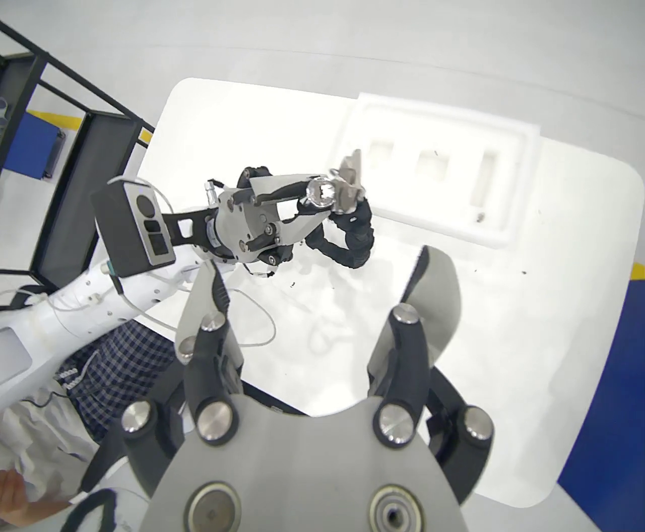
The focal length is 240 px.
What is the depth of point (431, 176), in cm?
40.2
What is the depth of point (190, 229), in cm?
26.3
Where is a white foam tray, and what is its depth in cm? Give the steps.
Location: (449, 171)
Edges: (417, 225), (447, 106)
Size in pixels = √((447 - 417)² + (225 - 106)²) = 123 px
Physical size ≈ 21.2 cm
Depth = focal length × physical size / size in pixels = 240 × 21.2 / 123 = 41.4 cm
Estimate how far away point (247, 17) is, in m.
1.400
